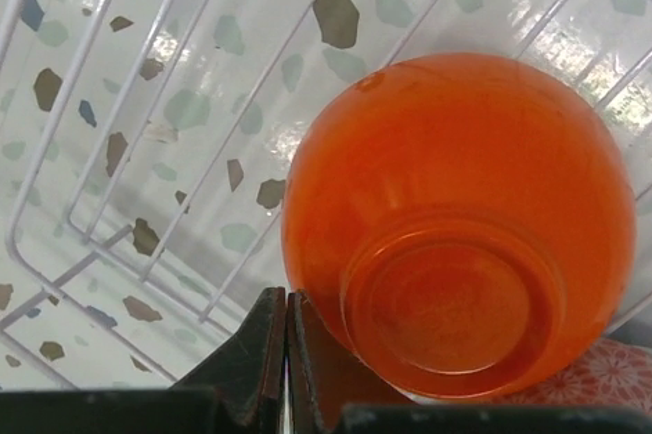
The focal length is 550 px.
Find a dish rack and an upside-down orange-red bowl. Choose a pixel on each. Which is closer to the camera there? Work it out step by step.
Dish rack: at (17, 102), depth ≈ 24.3 cm
Upside-down orange-red bowl: at (460, 227), depth ≈ 12.0 cm
Compare the depths: 12.0 < 24.3
Closer to the camera: upside-down orange-red bowl
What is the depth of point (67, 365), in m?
0.295
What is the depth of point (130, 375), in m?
0.284
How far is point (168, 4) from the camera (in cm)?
20.5
